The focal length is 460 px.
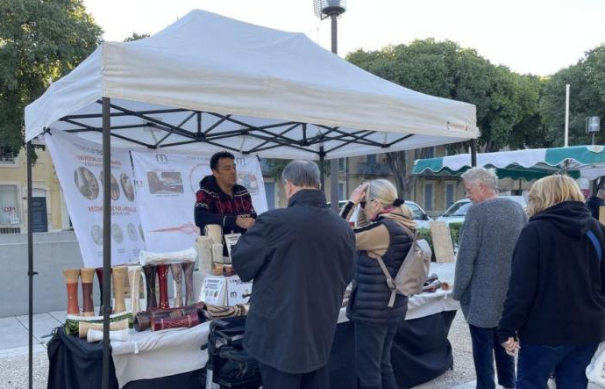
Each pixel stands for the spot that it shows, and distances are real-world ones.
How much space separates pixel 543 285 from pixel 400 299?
73 centimetres

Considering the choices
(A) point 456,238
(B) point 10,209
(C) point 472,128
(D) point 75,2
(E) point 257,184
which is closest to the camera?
(C) point 472,128

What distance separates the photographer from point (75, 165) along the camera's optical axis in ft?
11.5

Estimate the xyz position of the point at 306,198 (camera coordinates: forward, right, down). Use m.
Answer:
(2.01, 0.02, 0.02)

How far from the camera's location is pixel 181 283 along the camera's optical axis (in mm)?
2915

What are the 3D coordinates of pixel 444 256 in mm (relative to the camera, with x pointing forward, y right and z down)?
(4208, 1297, 567)

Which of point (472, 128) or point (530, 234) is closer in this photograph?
point (530, 234)

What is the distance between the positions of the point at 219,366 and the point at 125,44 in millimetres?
1638

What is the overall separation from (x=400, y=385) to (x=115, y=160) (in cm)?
300

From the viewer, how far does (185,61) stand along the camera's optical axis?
2324mm

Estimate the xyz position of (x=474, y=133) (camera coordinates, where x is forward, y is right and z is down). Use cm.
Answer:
(365, 136, -49)

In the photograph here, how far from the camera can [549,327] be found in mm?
2118

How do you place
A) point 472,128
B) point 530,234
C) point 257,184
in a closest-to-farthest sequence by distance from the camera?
point 530,234 → point 472,128 → point 257,184

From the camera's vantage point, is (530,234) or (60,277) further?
(60,277)

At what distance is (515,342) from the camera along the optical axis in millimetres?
2257

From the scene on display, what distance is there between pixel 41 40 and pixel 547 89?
21683 mm

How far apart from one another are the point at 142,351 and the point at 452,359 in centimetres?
271

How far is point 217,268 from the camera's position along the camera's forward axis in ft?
9.46

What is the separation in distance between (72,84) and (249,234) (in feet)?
4.45

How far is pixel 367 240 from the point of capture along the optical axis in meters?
2.39

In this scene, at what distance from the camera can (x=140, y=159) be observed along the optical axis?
423cm

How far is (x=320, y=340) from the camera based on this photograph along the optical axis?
2042 millimetres

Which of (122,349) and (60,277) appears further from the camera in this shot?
(60,277)
